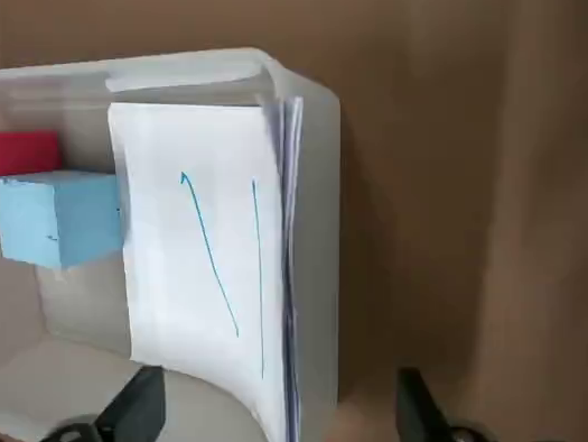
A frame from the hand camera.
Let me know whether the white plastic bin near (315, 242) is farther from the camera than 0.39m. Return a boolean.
false
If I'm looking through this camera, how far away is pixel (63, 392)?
0.342m
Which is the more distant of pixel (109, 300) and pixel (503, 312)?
pixel (109, 300)
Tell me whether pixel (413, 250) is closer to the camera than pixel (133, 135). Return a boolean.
true
